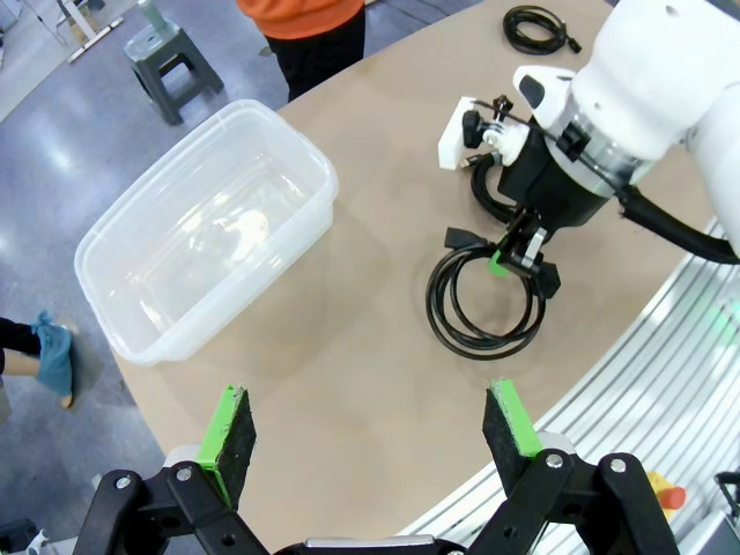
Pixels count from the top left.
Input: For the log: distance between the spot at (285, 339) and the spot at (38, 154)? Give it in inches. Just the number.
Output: 98.1
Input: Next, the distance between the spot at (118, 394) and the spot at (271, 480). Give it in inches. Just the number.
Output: 51.3
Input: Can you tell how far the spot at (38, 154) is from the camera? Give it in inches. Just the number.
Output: 74.5
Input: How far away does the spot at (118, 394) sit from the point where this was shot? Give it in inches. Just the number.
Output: 56.1
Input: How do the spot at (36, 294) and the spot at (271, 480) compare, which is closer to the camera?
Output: spot at (271, 480)
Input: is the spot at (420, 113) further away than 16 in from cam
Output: yes
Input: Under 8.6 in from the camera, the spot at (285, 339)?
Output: no
